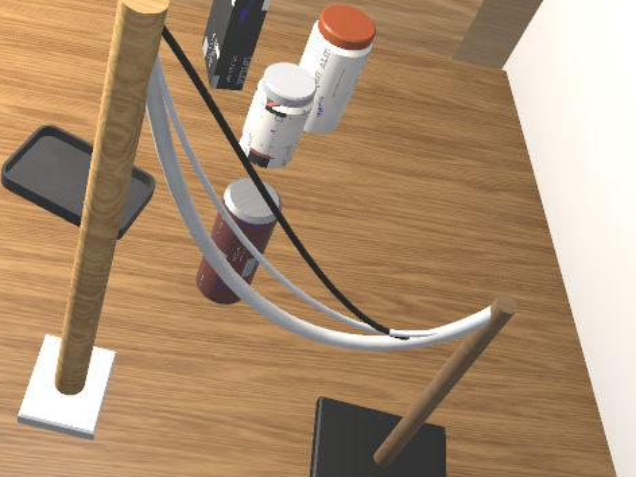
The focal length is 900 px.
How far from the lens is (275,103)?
939 millimetres

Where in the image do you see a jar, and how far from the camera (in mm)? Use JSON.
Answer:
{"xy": [336, 62], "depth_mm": 982}

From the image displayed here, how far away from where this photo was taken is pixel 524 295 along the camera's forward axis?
100.9cm

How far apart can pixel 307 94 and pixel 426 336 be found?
1.190 feet

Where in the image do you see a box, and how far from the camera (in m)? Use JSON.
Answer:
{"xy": [240, 2], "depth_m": 0.973}

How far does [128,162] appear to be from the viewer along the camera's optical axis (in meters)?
0.545

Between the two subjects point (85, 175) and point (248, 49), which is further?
point (248, 49)

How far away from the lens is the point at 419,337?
0.666m

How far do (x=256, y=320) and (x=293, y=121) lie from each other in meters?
0.218

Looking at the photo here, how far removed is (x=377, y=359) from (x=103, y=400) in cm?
27.6

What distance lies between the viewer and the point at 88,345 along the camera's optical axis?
701mm

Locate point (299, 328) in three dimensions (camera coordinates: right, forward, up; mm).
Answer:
(-14, 667, -66)

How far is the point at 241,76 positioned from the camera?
106.1 centimetres

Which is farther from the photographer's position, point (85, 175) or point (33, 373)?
point (85, 175)

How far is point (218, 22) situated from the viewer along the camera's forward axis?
1034 mm

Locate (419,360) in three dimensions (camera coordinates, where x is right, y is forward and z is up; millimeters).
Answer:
(100, 910, -120)

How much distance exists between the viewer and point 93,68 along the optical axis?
102.9 cm

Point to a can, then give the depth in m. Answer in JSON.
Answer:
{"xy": [251, 224], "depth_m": 0.782}

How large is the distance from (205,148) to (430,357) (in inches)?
13.14

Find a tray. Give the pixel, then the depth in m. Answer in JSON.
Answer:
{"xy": [64, 177], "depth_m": 0.912}
